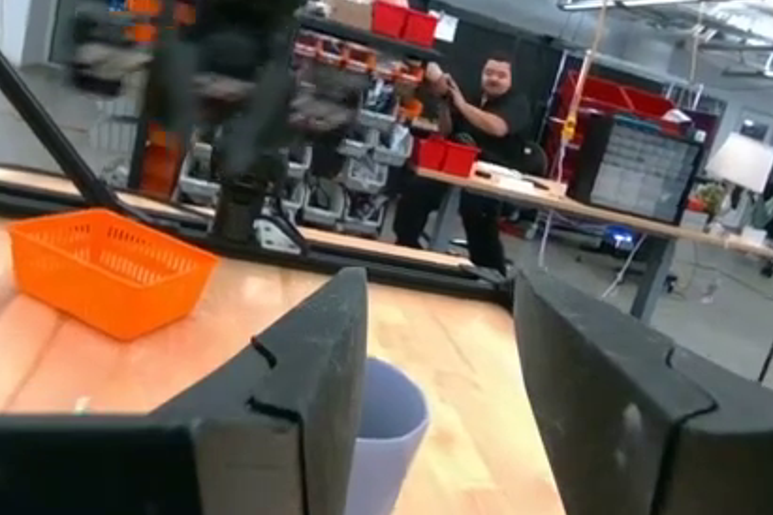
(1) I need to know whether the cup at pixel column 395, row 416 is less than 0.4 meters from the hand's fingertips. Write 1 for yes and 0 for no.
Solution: 1
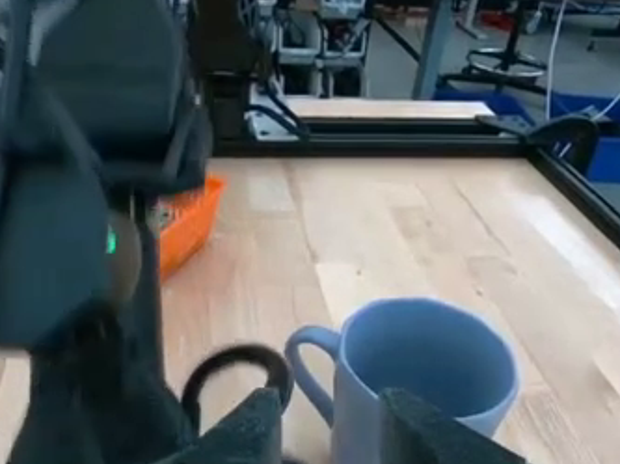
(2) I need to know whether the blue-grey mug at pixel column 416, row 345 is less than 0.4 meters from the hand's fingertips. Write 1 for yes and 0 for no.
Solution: 1
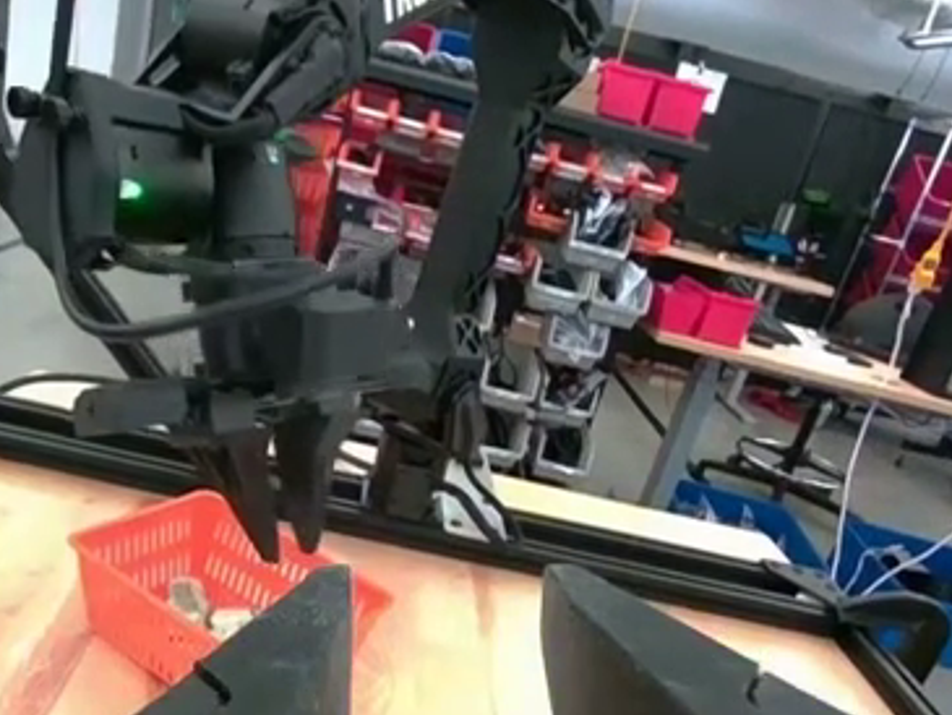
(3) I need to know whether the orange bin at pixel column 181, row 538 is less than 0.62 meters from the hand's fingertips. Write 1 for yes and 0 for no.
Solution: 1
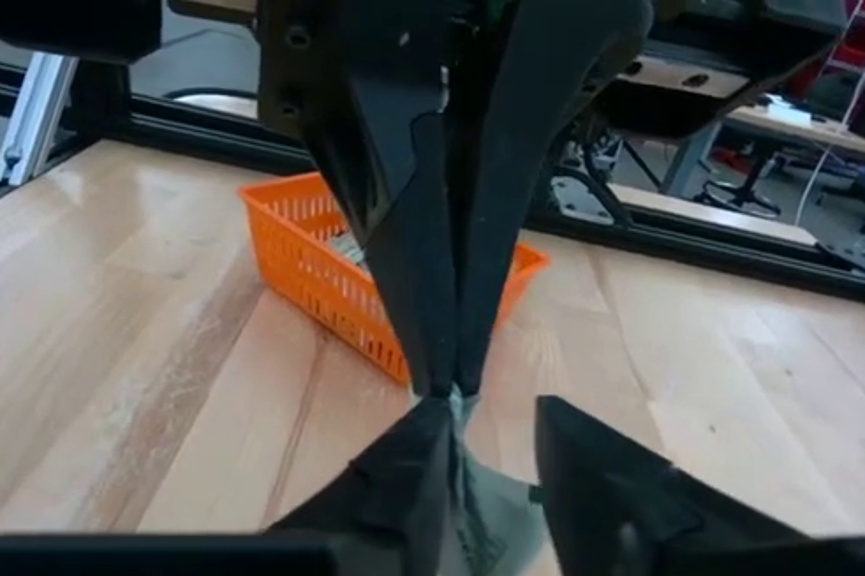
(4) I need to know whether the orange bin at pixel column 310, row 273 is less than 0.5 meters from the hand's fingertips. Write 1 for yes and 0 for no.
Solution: 1
